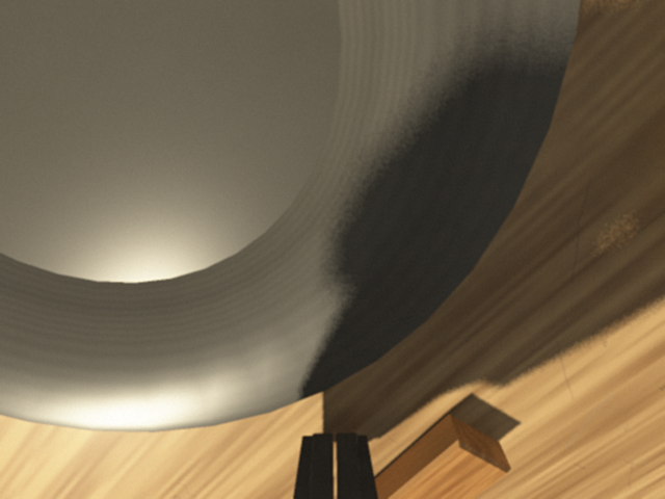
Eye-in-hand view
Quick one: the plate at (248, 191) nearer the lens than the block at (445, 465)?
Yes.
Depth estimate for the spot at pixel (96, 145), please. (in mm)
I'd say 85 millimeters.
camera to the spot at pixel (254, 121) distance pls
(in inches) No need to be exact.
Somewhere near 3 inches.
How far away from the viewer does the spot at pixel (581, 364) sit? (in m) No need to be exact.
It's roughly 0.12 meters from the lens.
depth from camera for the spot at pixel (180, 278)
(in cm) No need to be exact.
The depth is 10 centimeters.
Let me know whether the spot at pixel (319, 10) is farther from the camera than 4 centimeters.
Yes.
